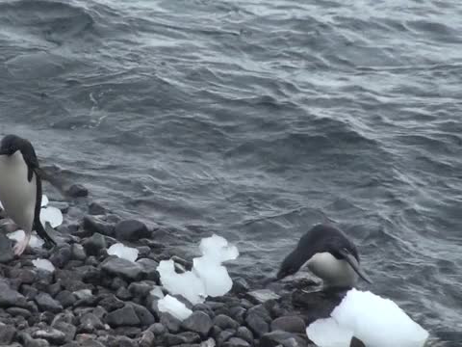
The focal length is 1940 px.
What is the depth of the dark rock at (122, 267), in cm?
1335.2
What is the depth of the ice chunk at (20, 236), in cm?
1452.3
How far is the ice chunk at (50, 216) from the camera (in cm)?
1552.3
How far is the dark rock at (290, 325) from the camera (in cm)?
1320.3
